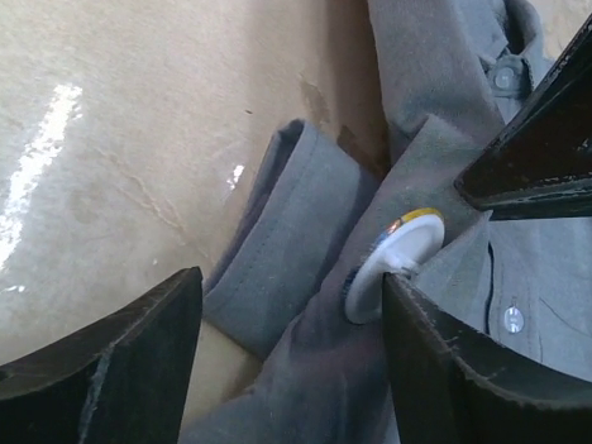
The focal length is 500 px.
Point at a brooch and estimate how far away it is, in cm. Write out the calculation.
Pixel: (399, 258)
Edge pixels: (345, 311), (437, 212)
Span in the image = √((437 − 345)² + (311 − 212)²) = 135 px
True span ≈ 4.2 cm
Distance = focal length × true span / span in the image = 500 × 4.2 / 135 = 15.6 cm
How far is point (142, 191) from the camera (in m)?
0.175
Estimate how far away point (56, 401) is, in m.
0.064
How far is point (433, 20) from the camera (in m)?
0.193
